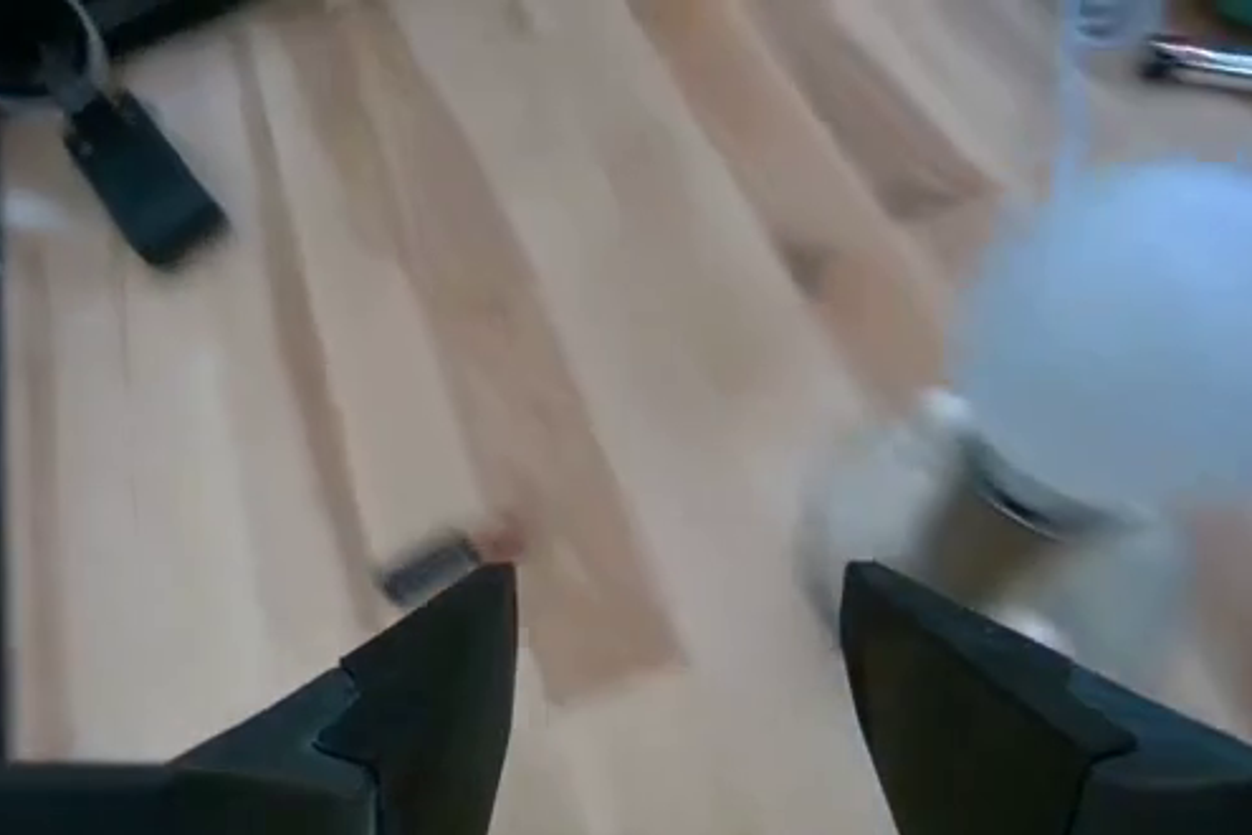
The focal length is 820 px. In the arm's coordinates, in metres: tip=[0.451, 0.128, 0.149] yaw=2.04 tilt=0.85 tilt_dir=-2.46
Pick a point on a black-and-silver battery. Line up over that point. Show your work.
Black-and-silver battery: pixel (1250, 72)
Where the gripper would land: (754, 744)
Error right in the picture ≈ 0.193 m
Error up in the picture ≈ 0.221 m
Picture right, in the arm's axes = (cos(yaw), sin(yaw)) = (cos(2.04), sin(2.04)) = (-0.452, 0.892)
Picture up, in the arm's axes = (-sin(yaw), cos(yaw)) = (-0.892, -0.452)
Move = error right × picture right + error up × picture up = 0.193 × (-0.452, 0.892) + 0.221 × (-0.892, -0.452) = (-0.284, 0.072) m
Goal = tip + move = (0.451, 0.128) + (-0.284, 0.072) = (0.167, 0.200) m
Distance to move = √((-0.284)² + 0.072²) = 0.293 m
Already lined up (within 0.02 m)? 0.293 ≥ 0.02, so no
